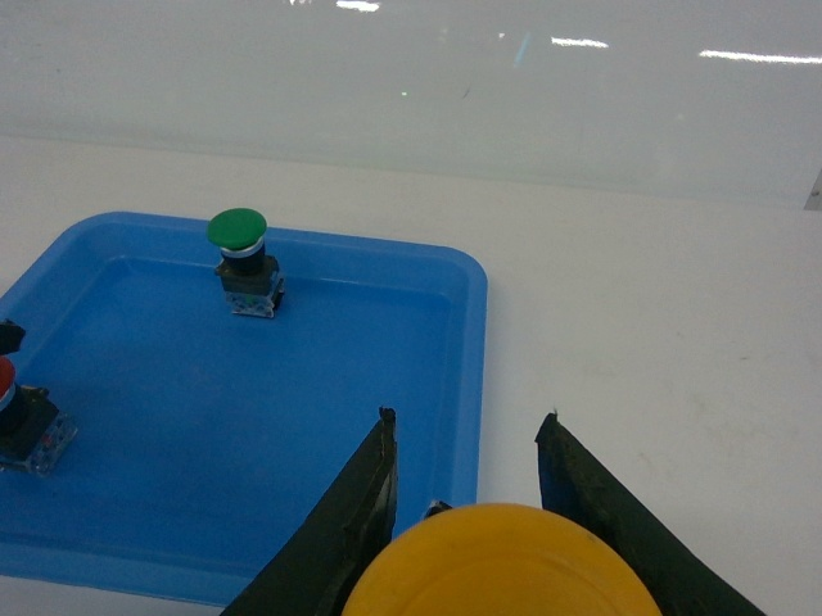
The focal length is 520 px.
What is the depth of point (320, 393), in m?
0.34
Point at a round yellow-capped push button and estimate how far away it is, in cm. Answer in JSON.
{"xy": [478, 558], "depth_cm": 6.2}
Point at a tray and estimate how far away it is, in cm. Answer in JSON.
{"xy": [221, 420], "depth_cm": 32.7}
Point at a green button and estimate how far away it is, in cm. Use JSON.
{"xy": [238, 227], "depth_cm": 33.5}
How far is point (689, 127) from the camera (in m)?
0.51
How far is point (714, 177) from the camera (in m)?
0.53
